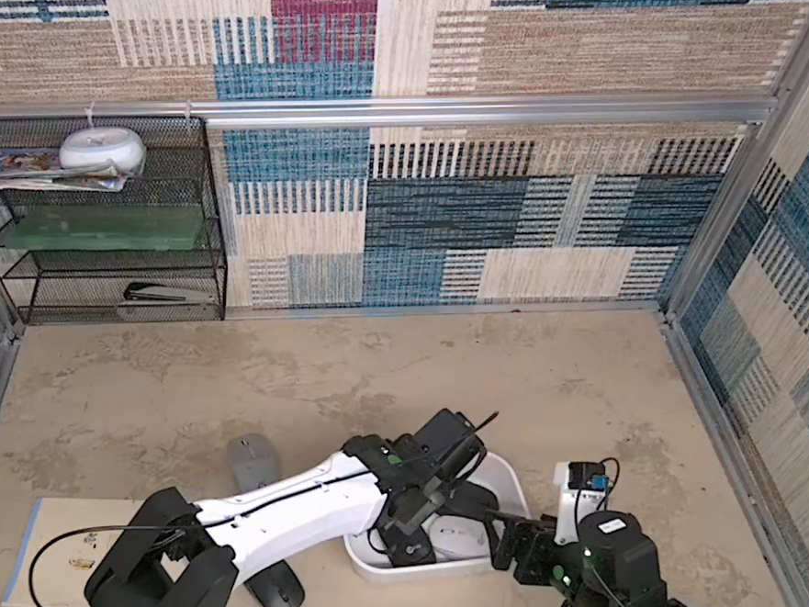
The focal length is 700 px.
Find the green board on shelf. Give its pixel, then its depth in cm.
(101, 228), 98.6 cm
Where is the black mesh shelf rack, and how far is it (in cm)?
(115, 217), 109.2 cm
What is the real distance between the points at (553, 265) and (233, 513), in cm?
87.8
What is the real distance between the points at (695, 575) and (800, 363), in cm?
32.7
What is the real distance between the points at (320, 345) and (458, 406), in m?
0.26
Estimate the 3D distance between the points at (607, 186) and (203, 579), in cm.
91.9
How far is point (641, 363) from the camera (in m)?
1.15
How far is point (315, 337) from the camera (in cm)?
119.7
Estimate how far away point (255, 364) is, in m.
1.16
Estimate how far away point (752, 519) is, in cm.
99.1
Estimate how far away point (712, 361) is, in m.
1.17
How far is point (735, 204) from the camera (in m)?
1.08
